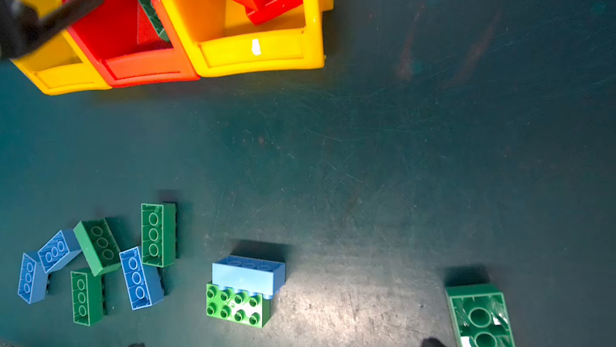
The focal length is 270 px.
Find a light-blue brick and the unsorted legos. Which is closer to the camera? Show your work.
Light-blue brick: at (247, 274), depth ≈ 24.4 cm
Unsorted legos: at (140, 278), depth ≈ 31.0 cm
Comparison: 24.4 < 31.0
Closer: light-blue brick
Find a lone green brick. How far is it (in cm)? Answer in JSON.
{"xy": [484, 335], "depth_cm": 18.8}
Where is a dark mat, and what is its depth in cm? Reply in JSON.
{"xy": [387, 145], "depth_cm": 22.5}
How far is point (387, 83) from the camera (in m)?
0.22
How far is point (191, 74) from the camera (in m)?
0.26
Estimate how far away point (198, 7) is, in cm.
23.7
